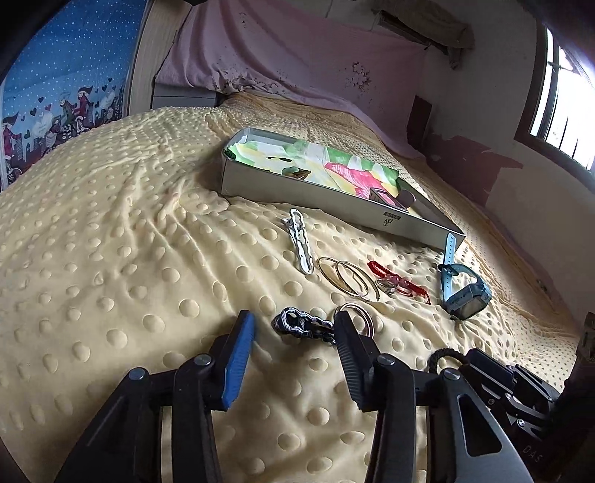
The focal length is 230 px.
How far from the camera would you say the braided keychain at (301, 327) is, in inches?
The braided keychain at (301, 327) sits about 4.7 in away.
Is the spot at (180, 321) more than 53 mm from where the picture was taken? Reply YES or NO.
YES
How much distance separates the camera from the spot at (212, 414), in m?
0.081 m from the camera.
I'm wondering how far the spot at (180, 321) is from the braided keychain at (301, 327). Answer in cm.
About 6.4 cm, straight-line.
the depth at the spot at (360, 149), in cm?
Around 67.5 cm.
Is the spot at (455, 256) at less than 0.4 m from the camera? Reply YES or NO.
YES
